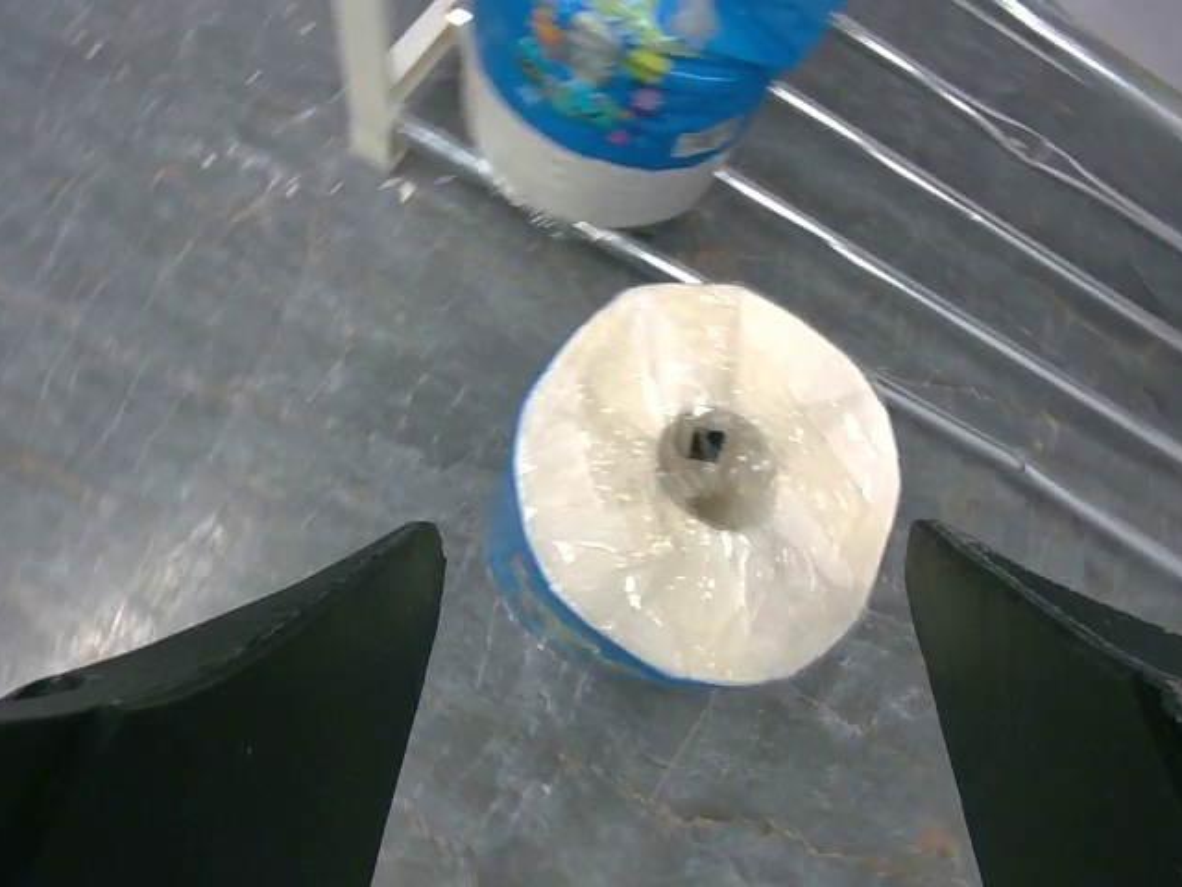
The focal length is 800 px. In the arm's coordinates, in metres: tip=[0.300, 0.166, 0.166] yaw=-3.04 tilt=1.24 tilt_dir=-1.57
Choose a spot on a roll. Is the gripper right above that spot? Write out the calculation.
Roll: at (693, 512)
Where the gripper would land: (616, 583)
Gap right in the picture ≈ 0.020 m
Gap up in the picture ≈ 0.019 m
Picture right, in the arm's axes = (cos(yaw), sin(yaw)) = (cos(-3.04), sin(-3.04)) = (-0.995, -0.101)
Picture up, in the arm's axes = (-sin(yaw), cos(yaw)) = (0.101, -0.995)
Move = gap right × picture right + gap up × picture up = 0.020 × (-0.995, -0.101) + 0.019 × (0.101, -0.995) = (-0.018, -0.021) m
Goal = tip + move = (0.300, 0.166) + (-0.018, -0.021) = (0.282, 0.145) m
Distance to move = √((-0.018)² + (-0.021)²) = 0.028 m
Lined up (within 0.02 m)? 0.028 ≥ 0.02, so no
